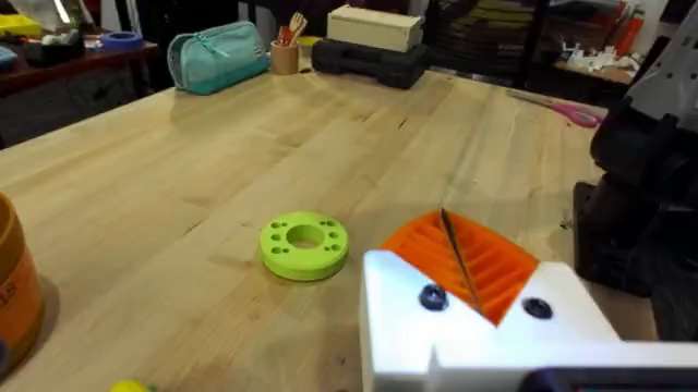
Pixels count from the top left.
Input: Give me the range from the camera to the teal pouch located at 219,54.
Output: Its depth is about 758 millimetres.
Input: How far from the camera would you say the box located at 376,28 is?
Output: Close to 853 millimetres.
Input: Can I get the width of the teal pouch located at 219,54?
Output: Approximately 123 millimetres.
